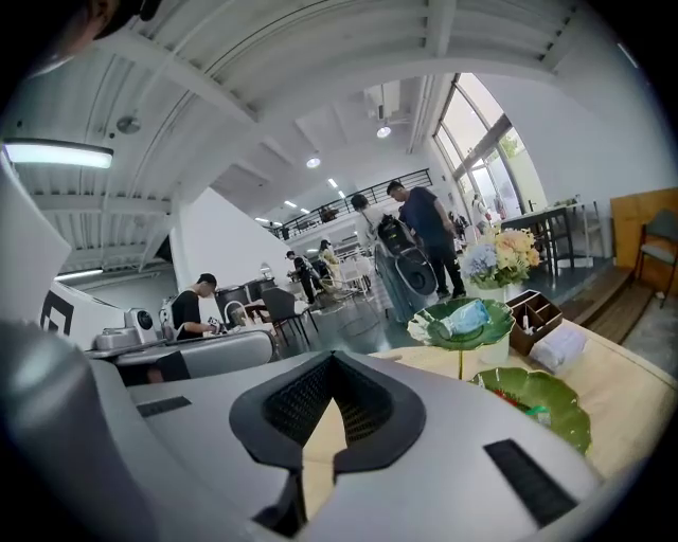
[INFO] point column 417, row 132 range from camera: 3.92 metres
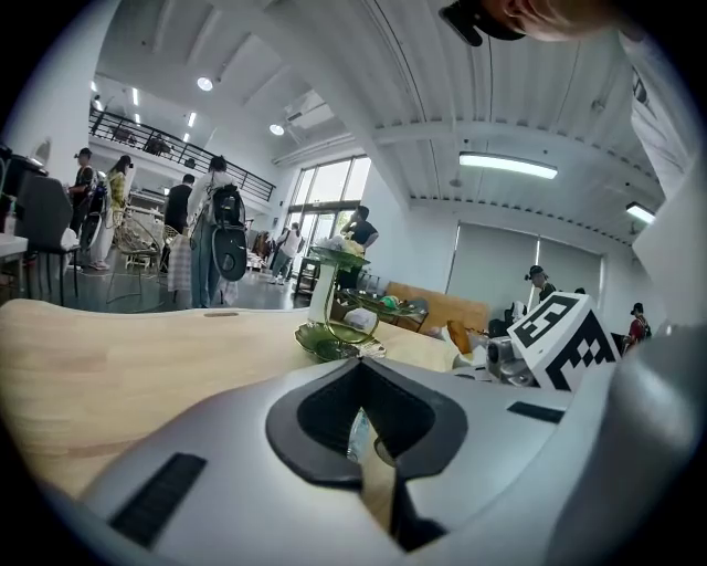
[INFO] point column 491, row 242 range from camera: 2.79 metres
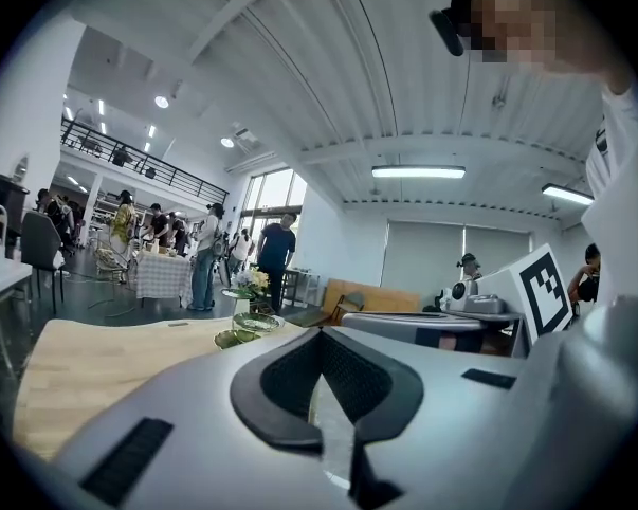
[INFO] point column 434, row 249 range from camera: 3.07 metres
